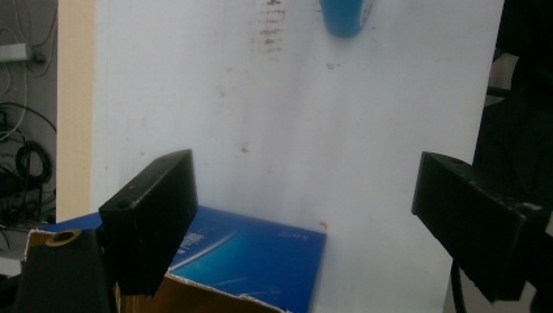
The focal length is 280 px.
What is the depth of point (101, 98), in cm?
41.1
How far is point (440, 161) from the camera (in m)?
0.088
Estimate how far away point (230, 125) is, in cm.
36.3
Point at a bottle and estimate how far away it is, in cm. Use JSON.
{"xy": [346, 16], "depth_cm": 25.8}
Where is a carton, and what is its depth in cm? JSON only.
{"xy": [254, 260], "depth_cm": 25.4}
